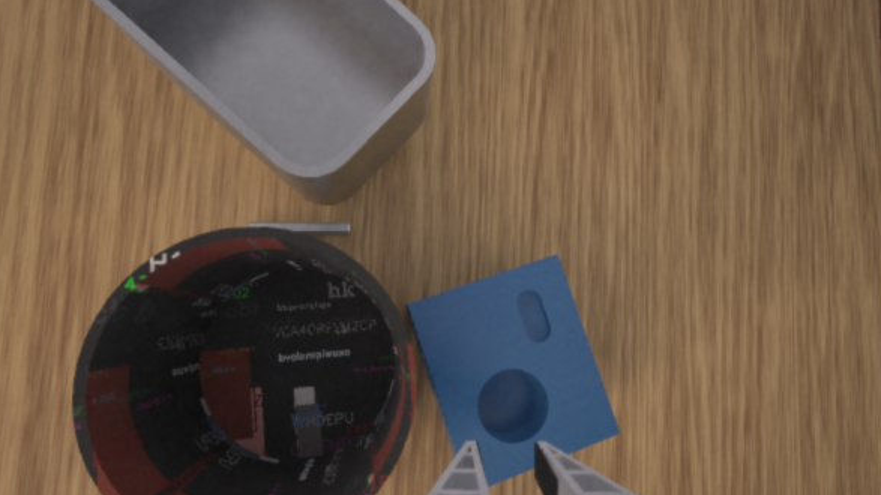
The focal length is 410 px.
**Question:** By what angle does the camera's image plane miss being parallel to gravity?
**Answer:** 78°

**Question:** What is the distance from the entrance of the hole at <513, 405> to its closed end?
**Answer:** 16 mm

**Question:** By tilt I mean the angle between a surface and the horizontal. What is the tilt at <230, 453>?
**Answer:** 87°

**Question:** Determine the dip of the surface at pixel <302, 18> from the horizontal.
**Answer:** 0°

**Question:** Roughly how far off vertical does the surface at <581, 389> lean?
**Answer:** 90°

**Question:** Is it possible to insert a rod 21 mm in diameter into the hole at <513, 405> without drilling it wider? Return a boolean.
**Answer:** true

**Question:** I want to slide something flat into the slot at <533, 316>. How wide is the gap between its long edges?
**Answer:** 12 mm

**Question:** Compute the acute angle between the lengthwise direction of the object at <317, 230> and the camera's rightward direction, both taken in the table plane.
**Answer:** 1°

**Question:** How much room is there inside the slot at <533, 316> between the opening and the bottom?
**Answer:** 4 mm

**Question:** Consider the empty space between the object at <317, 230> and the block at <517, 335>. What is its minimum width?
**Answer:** 47 mm

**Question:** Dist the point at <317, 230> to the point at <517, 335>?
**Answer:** 114 mm

